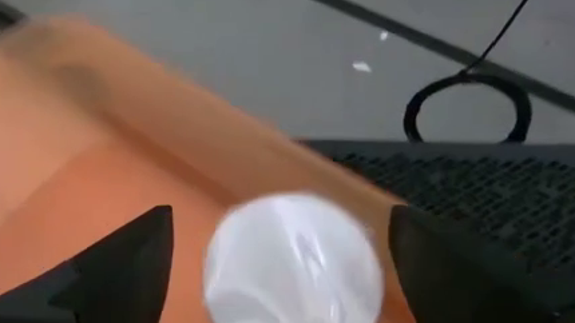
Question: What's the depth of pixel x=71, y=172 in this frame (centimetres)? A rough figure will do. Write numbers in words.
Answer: nineteen centimetres

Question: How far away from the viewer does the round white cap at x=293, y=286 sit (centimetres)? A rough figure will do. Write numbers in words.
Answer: eleven centimetres

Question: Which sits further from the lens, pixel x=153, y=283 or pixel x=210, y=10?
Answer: pixel x=210, y=10

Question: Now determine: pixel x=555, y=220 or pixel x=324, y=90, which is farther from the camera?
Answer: pixel x=324, y=90

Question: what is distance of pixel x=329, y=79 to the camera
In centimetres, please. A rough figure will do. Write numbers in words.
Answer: one hundred thirty-four centimetres

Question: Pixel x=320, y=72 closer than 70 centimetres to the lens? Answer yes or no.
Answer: no

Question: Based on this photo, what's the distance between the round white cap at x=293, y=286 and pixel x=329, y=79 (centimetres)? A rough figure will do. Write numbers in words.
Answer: one hundred twenty-seven centimetres

